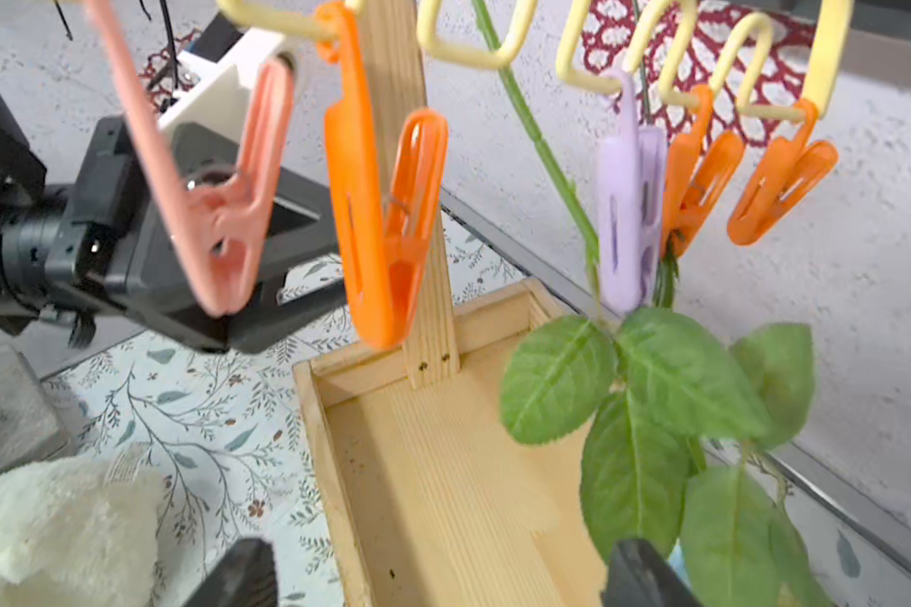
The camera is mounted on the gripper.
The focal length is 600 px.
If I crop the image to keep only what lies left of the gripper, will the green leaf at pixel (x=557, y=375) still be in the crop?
no
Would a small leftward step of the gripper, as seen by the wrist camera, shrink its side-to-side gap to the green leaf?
no
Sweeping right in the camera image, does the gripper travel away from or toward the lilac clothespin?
toward
